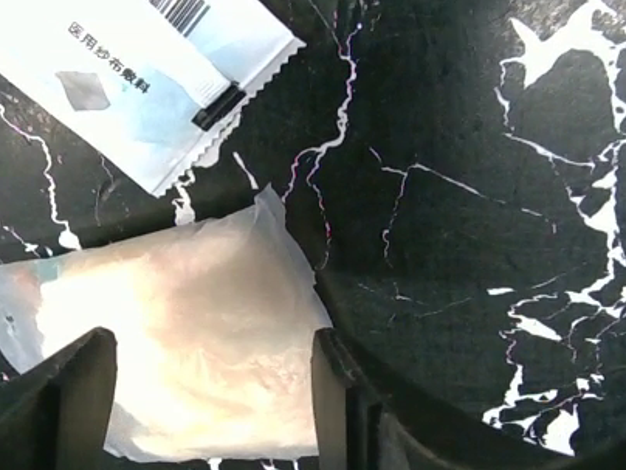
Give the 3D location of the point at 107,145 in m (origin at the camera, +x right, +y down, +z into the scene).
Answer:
(-0.053, -0.023, 0.154)

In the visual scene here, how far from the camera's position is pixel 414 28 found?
0.435 ft

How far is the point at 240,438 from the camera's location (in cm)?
18.2

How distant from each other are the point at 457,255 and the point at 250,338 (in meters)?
0.059

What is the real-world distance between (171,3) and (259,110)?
0.031 m

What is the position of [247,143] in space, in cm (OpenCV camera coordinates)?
(-1.7, -2.3, 15.3)

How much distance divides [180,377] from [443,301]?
7.8 cm

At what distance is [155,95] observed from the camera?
145 mm

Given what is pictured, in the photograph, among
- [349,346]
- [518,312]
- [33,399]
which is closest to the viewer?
[33,399]

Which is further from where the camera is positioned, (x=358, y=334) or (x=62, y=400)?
(x=358, y=334)

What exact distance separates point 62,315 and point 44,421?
0.096 meters

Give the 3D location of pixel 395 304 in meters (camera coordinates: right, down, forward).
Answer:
(0.023, 0.020, 0.174)

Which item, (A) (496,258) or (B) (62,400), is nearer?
(B) (62,400)

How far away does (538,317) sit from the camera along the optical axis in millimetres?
169

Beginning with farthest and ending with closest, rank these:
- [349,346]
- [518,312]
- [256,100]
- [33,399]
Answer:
[518,312]
[256,100]
[349,346]
[33,399]

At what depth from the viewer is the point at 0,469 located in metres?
0.072

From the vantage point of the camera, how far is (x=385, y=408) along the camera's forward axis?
3.55 inches

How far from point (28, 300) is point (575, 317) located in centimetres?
15.9

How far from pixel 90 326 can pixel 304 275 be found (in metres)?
0.067

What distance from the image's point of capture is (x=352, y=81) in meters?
0.141

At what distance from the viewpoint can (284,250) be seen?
0.162 metres

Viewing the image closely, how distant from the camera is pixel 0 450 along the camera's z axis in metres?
0.072

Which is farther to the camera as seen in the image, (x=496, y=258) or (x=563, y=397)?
(x=563, y=397)
